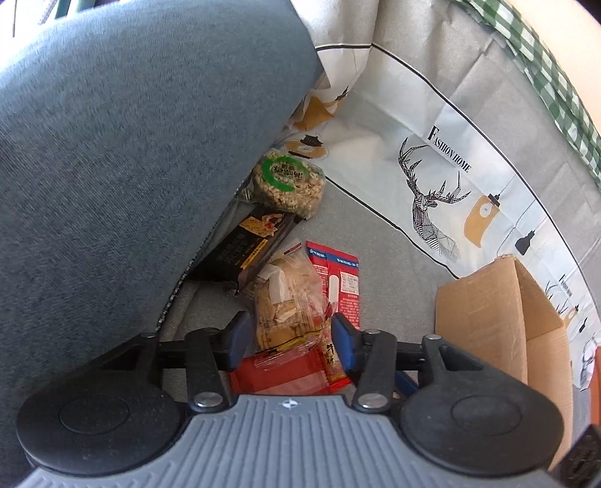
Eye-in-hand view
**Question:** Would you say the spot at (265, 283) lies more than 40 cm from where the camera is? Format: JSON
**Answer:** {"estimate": false}

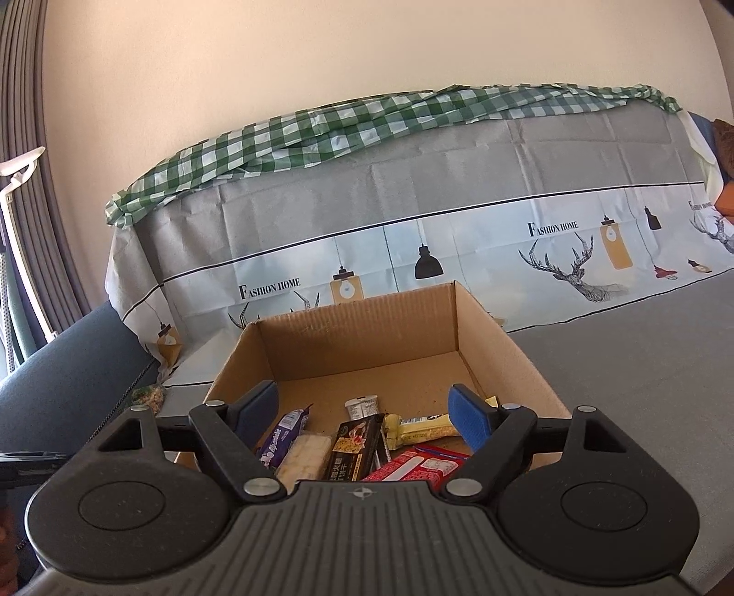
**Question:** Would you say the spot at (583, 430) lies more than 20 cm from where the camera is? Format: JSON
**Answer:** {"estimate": false}

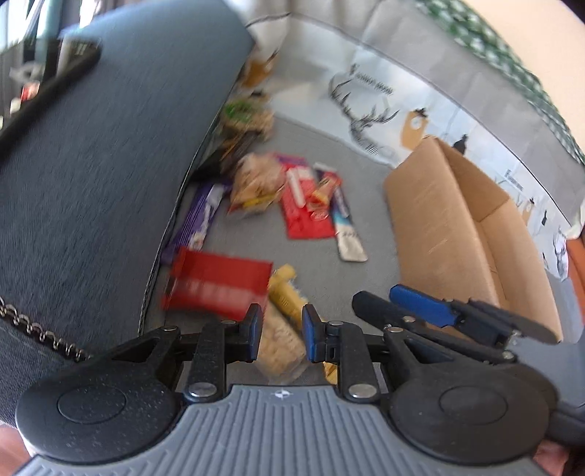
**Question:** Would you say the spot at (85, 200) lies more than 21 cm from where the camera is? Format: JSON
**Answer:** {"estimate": false}

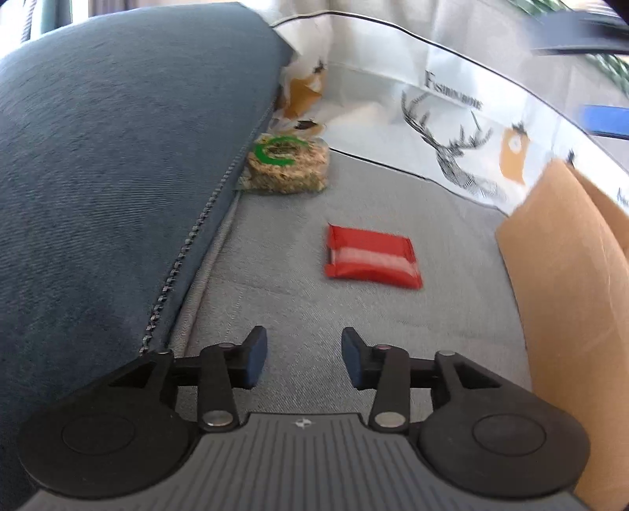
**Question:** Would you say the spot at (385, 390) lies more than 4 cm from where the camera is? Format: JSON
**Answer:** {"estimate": true}

